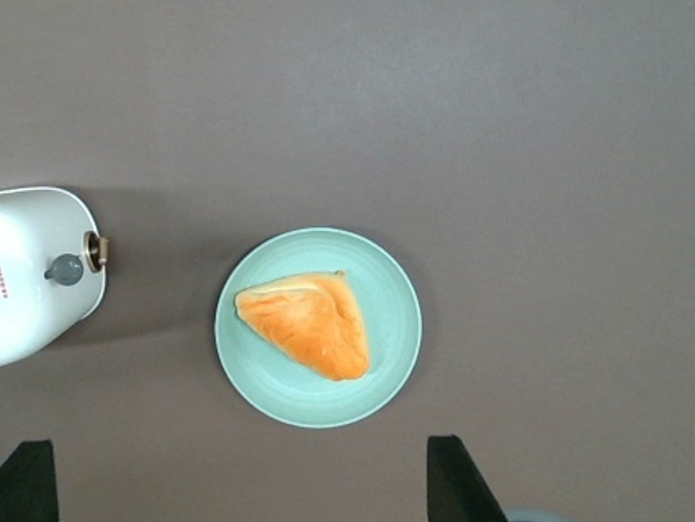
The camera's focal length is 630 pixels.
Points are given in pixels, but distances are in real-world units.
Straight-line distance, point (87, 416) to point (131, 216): 21cm.
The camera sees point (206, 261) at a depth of 62cm.
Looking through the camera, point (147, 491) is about 66cm away.
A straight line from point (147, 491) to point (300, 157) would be 38cm long.
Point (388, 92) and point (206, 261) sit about 24cm from each other.
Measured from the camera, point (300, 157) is 61cm away.
